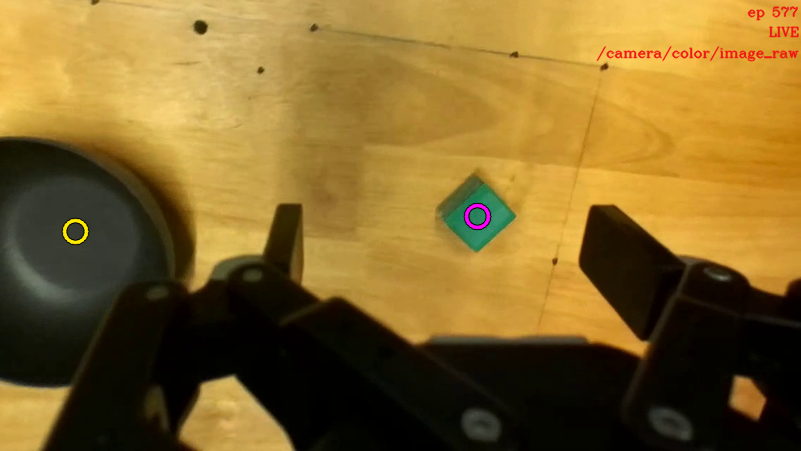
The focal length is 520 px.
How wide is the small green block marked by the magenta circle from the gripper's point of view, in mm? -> 40
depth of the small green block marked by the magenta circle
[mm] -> 348
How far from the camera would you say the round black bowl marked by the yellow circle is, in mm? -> 377
